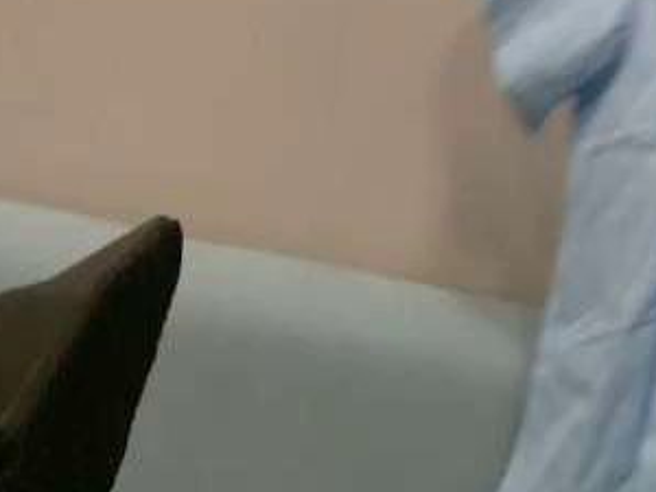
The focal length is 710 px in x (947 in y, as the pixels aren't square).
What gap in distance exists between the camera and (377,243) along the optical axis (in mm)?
727

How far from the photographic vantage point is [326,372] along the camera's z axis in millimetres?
654

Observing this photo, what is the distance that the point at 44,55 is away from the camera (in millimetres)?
669

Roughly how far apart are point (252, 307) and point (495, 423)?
24.3 cm

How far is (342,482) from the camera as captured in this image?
2.208ft

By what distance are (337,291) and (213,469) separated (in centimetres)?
16.6

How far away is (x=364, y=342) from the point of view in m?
0.655

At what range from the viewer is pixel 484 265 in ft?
2.423

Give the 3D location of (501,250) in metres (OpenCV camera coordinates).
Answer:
(0.185, 0.004, 0.735)

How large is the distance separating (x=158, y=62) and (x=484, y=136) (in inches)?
12.55

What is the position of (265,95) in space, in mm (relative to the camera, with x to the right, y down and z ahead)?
(-57, -108, 686)

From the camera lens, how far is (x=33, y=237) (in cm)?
63.9

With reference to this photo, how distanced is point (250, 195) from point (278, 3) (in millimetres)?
142

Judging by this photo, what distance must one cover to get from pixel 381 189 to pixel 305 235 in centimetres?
8.5

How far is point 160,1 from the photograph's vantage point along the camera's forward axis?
2.179ft

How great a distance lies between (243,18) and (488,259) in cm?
30.7

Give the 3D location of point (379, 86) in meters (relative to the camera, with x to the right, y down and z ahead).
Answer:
(0.051, -0.116, 0.690)

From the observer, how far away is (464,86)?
69.4 cm
